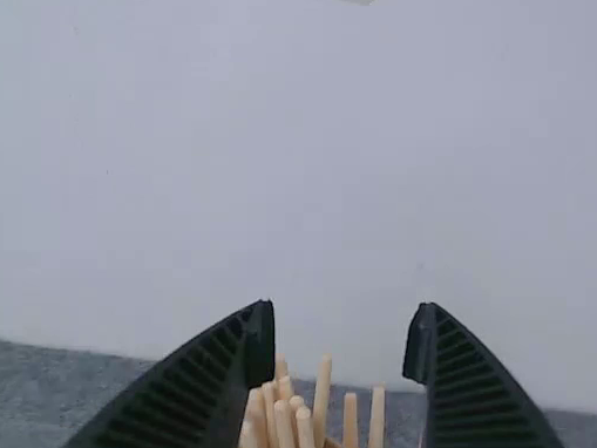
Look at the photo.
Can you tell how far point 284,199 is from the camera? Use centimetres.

42.7 centimeters

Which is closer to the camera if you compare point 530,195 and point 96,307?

point 530,195

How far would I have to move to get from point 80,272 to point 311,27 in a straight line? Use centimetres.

29.1 centimeters

